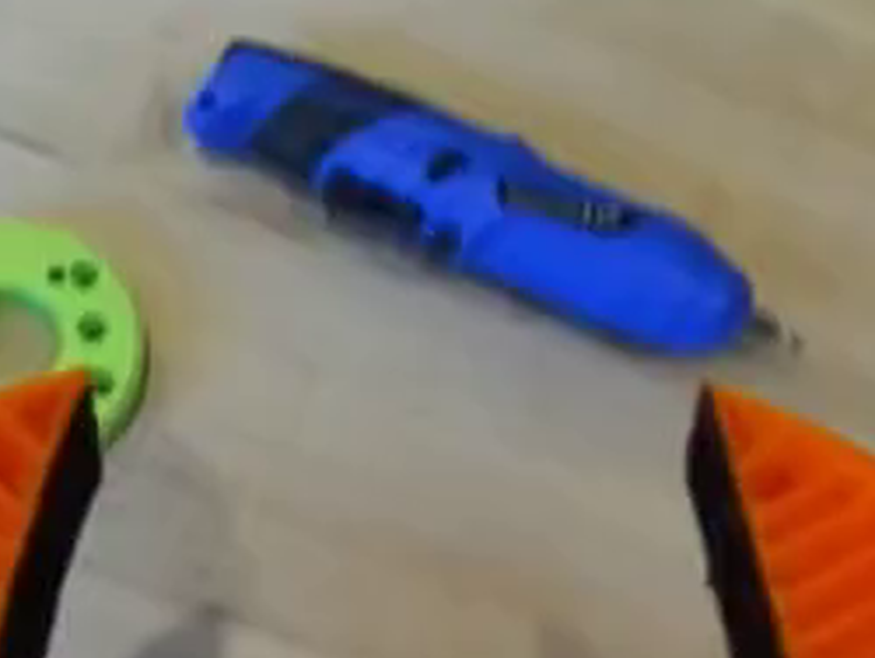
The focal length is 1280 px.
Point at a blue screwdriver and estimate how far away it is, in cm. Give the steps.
Pixel: (414, 176)
Opposite edges: (204, 86), (788, 333)
Span in the image = √((788 − 204)² + (333 − 86)²) = 634 px
Physical span ≈ 23.0 cm
Distance = focal length × physical span ÷ span in the image = 1280 × 23.0 ÷ 634 = 46.4 cm
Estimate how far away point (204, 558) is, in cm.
41.0
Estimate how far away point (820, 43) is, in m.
0.530
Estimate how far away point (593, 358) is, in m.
0.459
